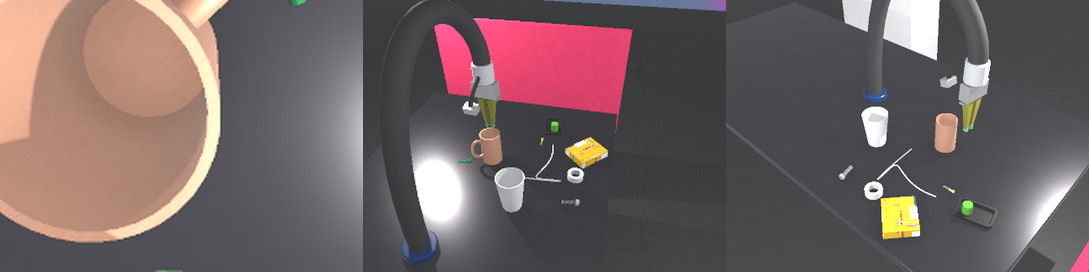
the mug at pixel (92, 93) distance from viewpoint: 7.9 inches
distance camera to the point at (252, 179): 8.7 inches
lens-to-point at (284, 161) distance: 8.5 inches
